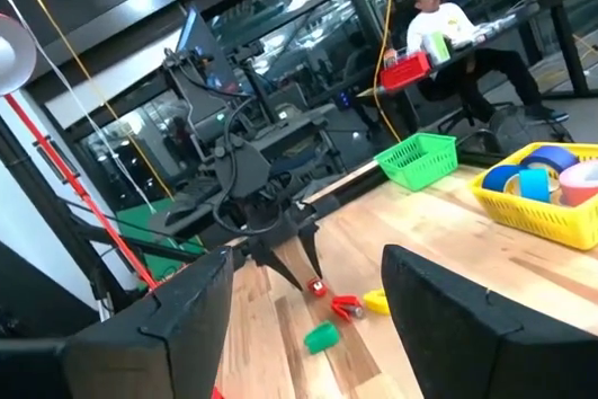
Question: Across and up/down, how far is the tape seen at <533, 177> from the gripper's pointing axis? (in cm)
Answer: right 26.2, then down 6.1

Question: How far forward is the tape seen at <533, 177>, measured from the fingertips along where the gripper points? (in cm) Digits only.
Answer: 27.5

